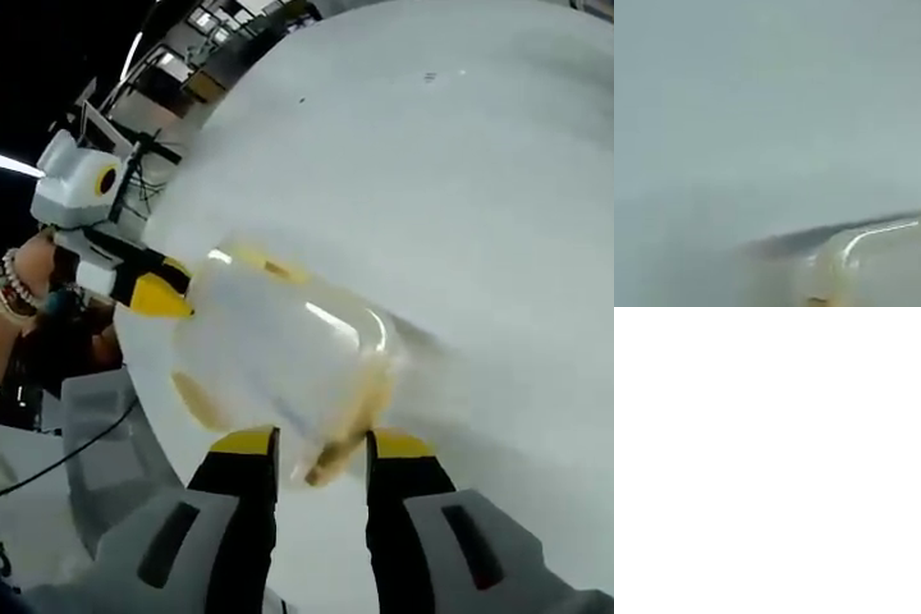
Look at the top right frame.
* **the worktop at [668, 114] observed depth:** 18.2cm.
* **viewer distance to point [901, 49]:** 25.0cm.
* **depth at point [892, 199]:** 20.3cm.
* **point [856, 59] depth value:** 23.1cm.
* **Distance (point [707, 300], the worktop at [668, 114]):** 10.7cm.
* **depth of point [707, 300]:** 15.7cm.
